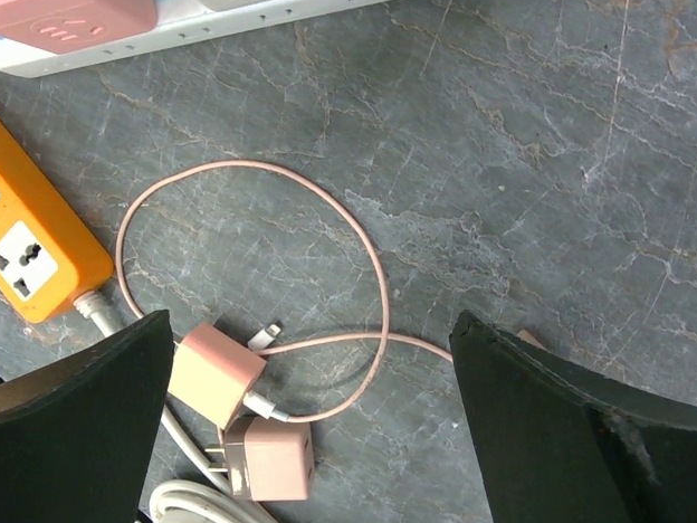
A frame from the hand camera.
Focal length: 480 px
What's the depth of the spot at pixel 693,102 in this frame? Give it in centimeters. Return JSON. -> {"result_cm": 22.4}
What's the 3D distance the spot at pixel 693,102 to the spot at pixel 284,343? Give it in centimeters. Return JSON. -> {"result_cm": 22.8}
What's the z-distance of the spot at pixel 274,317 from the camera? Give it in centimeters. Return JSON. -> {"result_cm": 27.0}
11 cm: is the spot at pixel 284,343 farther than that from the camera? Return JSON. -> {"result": true}
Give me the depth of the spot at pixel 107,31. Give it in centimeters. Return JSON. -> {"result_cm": 21.0}
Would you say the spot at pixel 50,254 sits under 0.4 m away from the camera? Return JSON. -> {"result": true}
